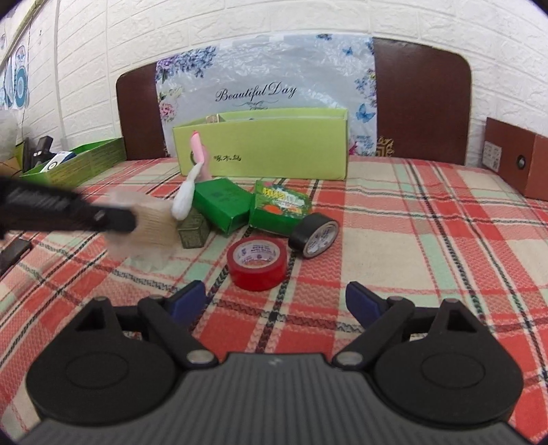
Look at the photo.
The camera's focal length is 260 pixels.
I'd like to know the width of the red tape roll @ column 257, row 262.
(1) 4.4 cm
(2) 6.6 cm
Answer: (1)
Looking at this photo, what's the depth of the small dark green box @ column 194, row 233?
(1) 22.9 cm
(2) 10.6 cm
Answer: (1)
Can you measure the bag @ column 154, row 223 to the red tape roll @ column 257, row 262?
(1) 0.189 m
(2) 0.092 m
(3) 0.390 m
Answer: (2)
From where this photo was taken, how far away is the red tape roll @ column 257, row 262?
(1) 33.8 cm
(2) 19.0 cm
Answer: (2)
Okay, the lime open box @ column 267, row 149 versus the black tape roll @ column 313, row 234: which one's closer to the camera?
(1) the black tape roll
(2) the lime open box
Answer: (1)
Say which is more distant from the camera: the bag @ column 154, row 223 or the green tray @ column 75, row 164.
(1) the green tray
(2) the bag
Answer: (1)
